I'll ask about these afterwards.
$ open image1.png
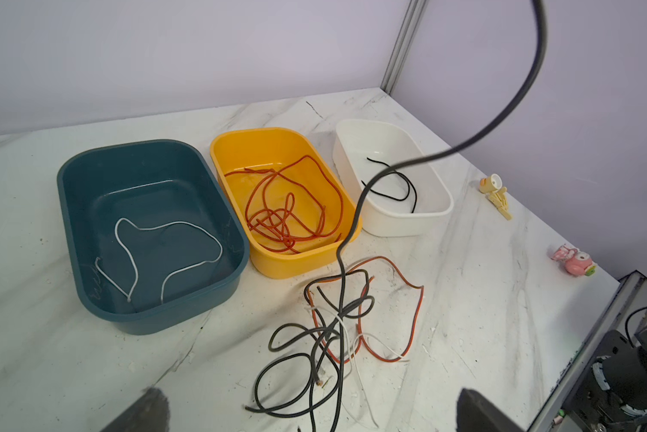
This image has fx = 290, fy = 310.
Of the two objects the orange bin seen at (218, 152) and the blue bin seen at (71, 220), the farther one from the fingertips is the orange bin.
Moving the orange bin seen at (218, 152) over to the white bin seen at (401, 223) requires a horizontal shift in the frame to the right.
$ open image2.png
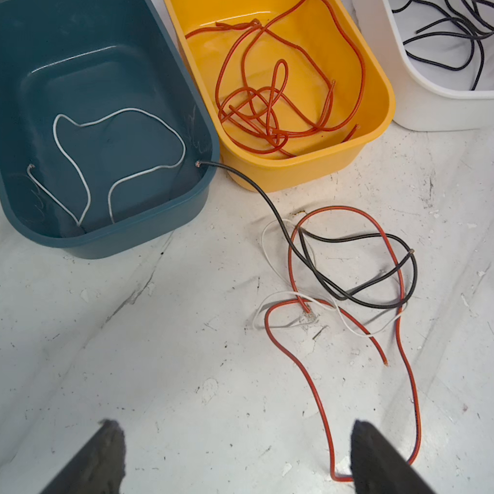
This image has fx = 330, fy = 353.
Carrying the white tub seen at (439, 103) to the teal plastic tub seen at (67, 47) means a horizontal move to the left in the frame.
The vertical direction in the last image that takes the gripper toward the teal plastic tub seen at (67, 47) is up.
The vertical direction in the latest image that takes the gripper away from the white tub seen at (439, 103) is down.
